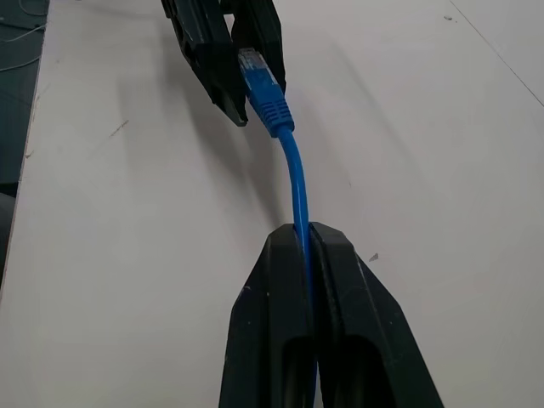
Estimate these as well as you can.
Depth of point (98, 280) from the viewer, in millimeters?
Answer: around 146 millimeters
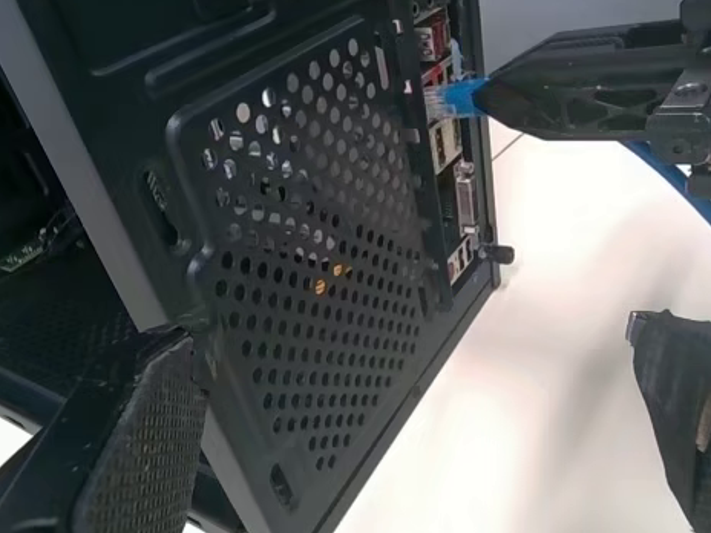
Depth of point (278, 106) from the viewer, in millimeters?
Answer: around 173 millimeters
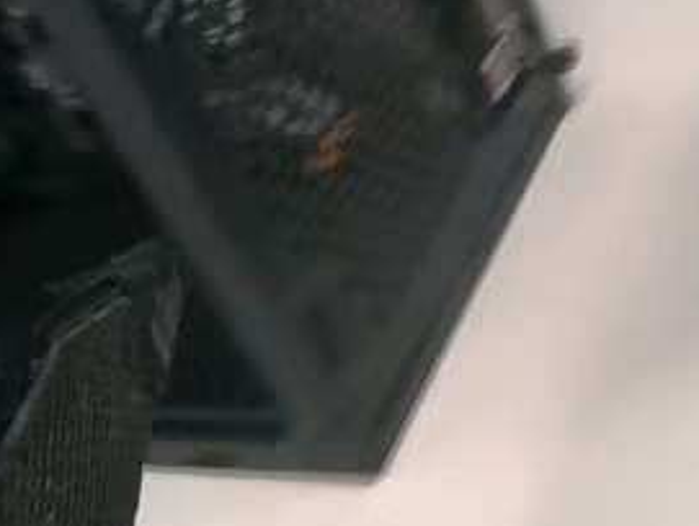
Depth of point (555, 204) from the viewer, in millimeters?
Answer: around 349 millimeters
